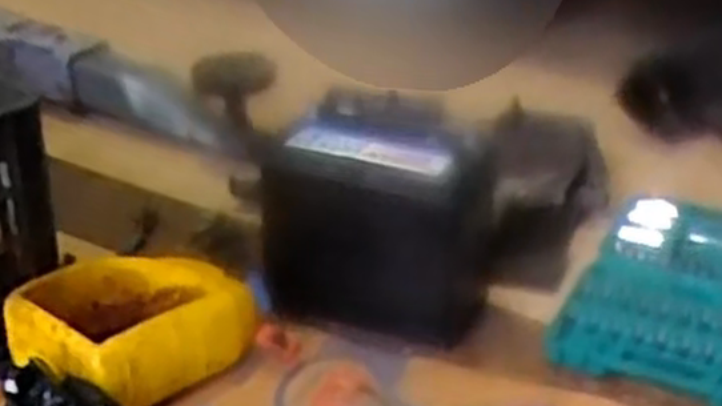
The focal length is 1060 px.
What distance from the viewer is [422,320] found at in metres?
1.162

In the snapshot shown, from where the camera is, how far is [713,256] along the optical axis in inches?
53.29

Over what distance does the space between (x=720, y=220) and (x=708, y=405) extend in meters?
0.431

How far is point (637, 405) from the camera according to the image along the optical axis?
107.5cm

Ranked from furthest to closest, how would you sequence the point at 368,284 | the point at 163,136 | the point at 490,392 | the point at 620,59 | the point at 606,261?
the point at 620,59
the point at 163,136
the point at 606,261
the point at 368,284
the point at 490,392

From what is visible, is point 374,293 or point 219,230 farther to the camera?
point 219,230

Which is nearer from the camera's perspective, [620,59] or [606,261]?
[606,261]

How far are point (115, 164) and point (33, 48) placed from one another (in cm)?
21.4

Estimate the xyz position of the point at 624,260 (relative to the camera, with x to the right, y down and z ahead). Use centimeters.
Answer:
(31.7, 6.9, 128.0)

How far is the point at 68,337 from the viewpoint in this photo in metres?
0.970

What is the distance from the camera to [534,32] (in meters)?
1.944

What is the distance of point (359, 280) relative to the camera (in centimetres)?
113.4

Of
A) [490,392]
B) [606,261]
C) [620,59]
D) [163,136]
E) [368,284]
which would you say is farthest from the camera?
[620,59]

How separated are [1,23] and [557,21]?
3.251ft

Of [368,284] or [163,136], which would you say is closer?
[368,284]

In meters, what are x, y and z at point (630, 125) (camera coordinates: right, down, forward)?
(0.410, -0.117, 1.615)

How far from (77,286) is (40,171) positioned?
131mm

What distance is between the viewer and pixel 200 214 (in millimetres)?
1332

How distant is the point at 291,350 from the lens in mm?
1084

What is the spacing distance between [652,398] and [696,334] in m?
0.147

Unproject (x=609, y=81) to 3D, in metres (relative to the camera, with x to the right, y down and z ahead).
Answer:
(0.446, -0.218, 1.907)

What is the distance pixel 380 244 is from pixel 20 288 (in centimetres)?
36.3

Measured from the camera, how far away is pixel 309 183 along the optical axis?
3.522 feet
